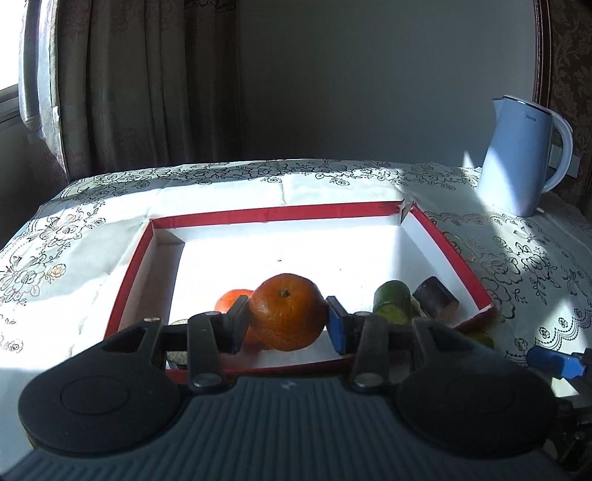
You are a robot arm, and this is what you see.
Distance from camera: which is greater, point column 168, row 74 or point column 205, row 328? Answer in a sentence.
Answer:
I'd go with point column 168, row 74.
Please compare point column 154, row 334 and point column 454, row 103 and say which is nearer to the camera. Tell me briefly.
Answer:
Closer: point column 154, row 334
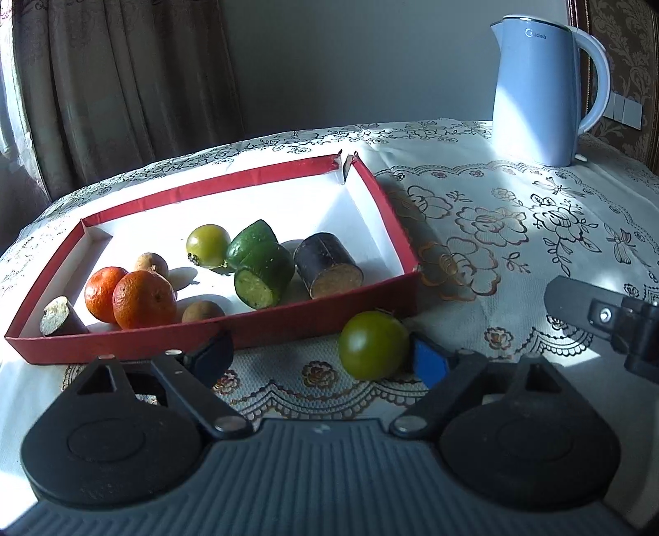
Distance from camera: which is greater, point column 242, row 48 or point column 304, row 297? Answer in a sentence.
Answer:
I'd go with point column 242, row 48.
Please compare point column 501, row 305 and point column 393, row 38 and say which is nearer to the camera. Tell me briefly.
Answer:
Closer: point column 501, row 305
